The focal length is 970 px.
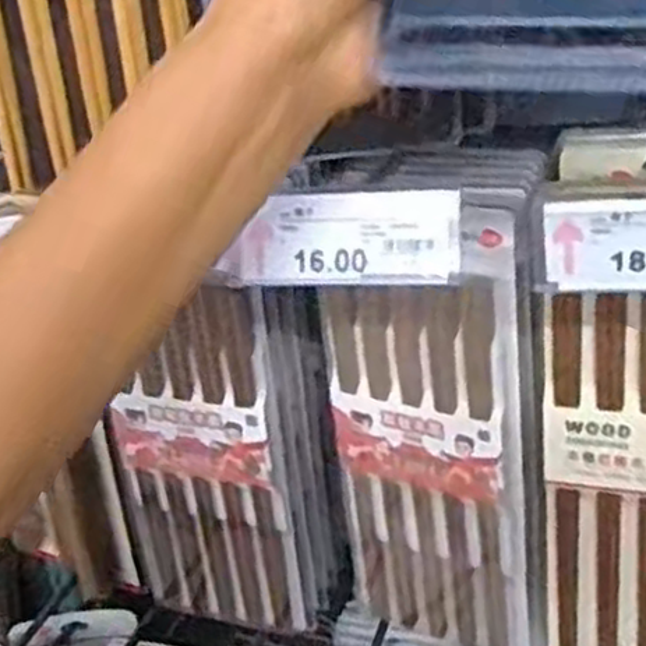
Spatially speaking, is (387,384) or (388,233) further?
(387,384)

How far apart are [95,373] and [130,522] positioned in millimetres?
378

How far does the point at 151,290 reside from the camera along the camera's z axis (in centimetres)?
32.0

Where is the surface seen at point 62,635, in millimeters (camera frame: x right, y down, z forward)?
(-203, 242, 758)

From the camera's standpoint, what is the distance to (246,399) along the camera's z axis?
57.2cm

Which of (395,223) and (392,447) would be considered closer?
(395,223)

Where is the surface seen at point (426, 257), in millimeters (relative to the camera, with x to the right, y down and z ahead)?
(42, -27, 398)

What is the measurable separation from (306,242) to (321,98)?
109 millimetres

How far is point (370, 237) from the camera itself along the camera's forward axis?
405 millimetres

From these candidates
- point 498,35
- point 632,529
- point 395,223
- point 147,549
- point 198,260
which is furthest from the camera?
point 147,549

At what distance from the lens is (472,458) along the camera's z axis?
0.544 meters

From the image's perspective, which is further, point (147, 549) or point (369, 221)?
point (147, 549)

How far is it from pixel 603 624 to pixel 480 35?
0.400m

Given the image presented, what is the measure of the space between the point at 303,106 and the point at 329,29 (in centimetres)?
2.6

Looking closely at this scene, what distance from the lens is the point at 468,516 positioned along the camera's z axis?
1.866ft

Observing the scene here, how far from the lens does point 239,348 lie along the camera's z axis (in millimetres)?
561

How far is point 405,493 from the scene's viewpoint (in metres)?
0.594

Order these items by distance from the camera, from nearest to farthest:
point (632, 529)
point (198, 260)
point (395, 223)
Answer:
1. point (198, 260)
2. point (395, 223)
3. point (632, 529)

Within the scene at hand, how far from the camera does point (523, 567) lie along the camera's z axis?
1.896 ft

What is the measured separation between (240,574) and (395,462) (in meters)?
0.146

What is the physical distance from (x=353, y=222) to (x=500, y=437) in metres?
0.183

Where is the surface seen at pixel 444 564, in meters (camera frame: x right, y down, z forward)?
(0.074, 0.147, 0.600)

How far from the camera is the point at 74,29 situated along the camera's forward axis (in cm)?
47.7
